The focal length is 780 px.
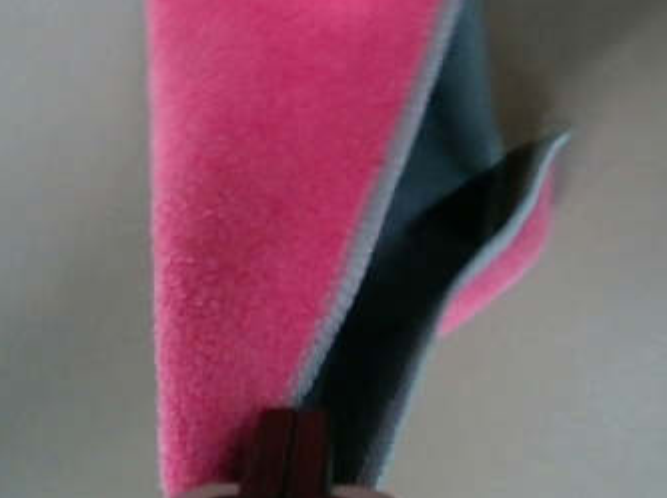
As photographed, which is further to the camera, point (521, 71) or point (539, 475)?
point (539, 475)

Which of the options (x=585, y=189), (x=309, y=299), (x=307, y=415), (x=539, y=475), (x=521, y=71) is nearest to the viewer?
(x=307, y=415)

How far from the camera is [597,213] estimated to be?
308 mm

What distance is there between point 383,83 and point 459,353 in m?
0.166

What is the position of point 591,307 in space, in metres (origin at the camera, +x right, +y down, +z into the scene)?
(0.112, 0.025, 0.337)

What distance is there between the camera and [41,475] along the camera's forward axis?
40.8 cm

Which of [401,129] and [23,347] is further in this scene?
[23,347]

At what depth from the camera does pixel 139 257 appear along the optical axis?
326 mm

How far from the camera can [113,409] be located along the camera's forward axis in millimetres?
381

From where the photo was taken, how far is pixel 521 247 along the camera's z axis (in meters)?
0.309

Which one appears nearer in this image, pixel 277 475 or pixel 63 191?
pixel 277 475

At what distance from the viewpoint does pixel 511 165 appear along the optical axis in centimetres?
29.2

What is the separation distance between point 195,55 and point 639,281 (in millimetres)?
210

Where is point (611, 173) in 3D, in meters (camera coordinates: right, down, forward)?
(0.108, -0.030, 0.297)

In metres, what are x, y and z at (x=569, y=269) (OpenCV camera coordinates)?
(0.099, 0.008, 0.325)

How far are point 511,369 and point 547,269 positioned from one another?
0.058 meters

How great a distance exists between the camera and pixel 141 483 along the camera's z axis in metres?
0.413

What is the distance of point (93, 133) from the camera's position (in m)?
0.292

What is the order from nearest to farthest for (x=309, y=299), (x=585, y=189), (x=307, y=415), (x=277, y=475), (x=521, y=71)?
1. (x=277, y=475)
2. (x=307, y=415)
3. (x=309, y=299)
4. (x=521, y=71)
5. (x=585, y=189)

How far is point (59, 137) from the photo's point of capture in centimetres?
29.3

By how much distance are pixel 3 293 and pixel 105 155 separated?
88mm

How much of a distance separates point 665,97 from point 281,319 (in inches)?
7.19

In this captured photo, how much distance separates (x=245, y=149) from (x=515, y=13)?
0.373 feet
